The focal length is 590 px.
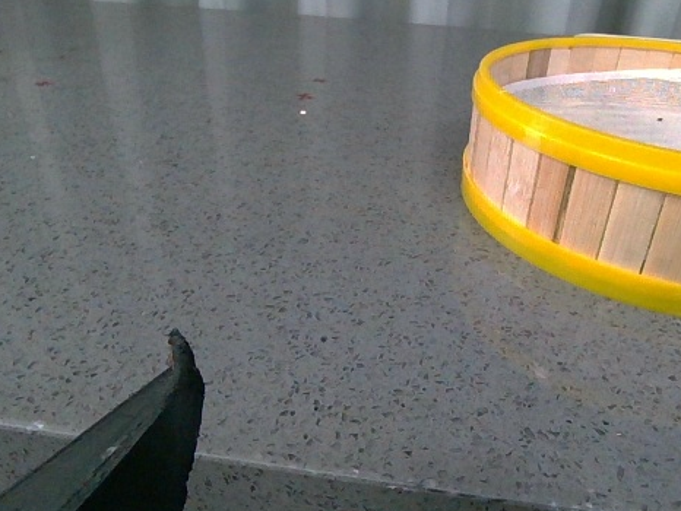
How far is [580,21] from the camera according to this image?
704 millimetres

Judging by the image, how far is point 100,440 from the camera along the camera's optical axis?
0.258 feet

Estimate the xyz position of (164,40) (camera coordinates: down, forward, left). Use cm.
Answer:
(-24.7, 68.3, 20.0)

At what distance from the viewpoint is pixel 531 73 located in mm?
361

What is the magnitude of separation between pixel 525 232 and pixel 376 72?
350 mm

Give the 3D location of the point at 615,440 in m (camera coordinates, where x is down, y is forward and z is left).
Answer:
(0.057, 0.174, -0.085)

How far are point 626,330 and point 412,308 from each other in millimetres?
84

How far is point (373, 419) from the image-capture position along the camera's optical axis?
0.603ft

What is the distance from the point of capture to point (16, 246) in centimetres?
27.7

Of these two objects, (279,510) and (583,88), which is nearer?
(279,510)

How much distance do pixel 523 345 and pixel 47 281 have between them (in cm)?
19.5

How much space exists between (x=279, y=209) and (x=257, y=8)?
0.58 metres

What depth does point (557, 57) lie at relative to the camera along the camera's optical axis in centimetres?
36.7

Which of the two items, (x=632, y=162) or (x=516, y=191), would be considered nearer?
(x=632, y=162)

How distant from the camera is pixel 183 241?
27.9 cm

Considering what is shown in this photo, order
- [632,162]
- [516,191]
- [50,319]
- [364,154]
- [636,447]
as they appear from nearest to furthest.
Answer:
[636,447] → [632,162] → [50,319] → [516,191] → [364,154]

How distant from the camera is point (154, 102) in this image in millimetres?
461

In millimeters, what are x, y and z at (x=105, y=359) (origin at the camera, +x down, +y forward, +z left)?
(36, 210, 81)

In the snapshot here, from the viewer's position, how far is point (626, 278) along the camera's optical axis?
8.93 inches

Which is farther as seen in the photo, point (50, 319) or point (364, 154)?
point (364, 154)

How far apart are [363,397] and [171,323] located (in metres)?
0.08

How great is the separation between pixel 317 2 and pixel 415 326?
2.112 feet

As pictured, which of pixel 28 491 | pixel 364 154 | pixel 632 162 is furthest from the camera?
pixel 364 154
